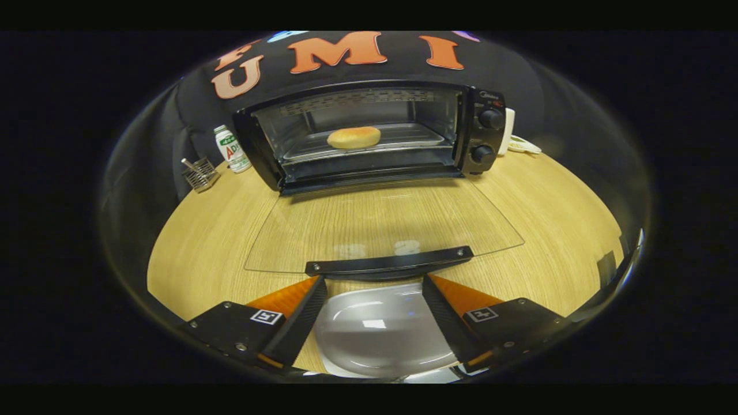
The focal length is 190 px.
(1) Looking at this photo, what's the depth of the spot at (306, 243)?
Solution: 0.222m
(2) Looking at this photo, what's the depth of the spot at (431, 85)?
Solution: 0.176m
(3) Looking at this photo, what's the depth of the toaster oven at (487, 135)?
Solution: 0.214m
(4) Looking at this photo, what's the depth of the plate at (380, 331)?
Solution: 0.128m
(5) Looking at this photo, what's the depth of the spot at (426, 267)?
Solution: 0.152m
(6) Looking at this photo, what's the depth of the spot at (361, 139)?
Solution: 0.219m
